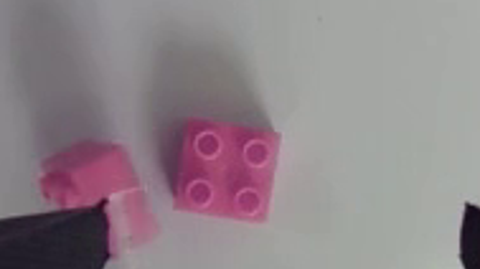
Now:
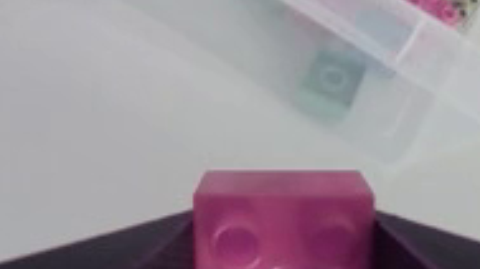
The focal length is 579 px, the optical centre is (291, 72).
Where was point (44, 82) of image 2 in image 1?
out of view
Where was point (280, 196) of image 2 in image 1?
moved
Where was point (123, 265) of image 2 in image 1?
on the gripper
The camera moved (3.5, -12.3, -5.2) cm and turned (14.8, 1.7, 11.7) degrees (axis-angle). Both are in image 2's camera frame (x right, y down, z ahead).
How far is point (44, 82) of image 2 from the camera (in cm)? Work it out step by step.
In image 1: out of view, so can't triangulate
Depth by eye ~ 31.3 cm
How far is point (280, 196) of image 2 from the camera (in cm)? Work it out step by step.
In image 1: it moved, so can't triangulate
Depth by eye ~ 10.1 cm
